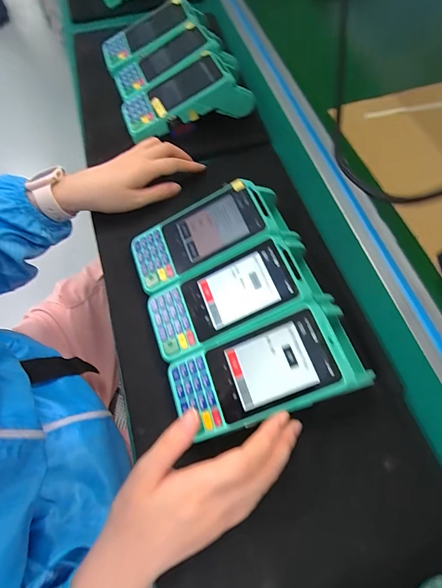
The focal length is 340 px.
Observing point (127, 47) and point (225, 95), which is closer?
point (225, 95)

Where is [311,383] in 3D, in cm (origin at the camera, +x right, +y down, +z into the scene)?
(7.2, 7.2, 27.0)

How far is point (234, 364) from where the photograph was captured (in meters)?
0.297

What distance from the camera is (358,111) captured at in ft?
1.691

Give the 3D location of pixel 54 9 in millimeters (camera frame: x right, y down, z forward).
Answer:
(-1011, -1734, 2103)

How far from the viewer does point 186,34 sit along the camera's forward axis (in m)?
0.526

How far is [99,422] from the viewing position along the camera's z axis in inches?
15.98

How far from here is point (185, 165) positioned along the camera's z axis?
1.427ft

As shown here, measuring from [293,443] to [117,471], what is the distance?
233 millimetres

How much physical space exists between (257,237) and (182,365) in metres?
0.142

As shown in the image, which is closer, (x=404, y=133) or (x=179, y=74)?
(x=179, y=74)

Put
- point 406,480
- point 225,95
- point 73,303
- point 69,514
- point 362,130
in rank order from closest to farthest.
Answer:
1. point 406,480
2. point 69,514
3. point 225,95
4. point 362,130
5. point 73,303

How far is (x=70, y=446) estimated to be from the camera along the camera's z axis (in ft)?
1.217

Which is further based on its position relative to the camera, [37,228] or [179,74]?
[179,74]

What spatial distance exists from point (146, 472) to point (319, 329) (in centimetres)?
17.1

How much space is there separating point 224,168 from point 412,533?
0.454 metres

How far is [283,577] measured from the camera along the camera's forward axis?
259 mm

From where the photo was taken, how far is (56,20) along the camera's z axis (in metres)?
2.153

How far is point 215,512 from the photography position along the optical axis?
231mm

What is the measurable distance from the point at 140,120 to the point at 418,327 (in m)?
0.437

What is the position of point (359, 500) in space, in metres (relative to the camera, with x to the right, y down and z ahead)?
(0.115, 0.172, 0.279)

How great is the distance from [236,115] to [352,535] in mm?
512

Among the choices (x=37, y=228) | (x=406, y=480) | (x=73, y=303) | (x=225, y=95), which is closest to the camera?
(x=406, y=480)
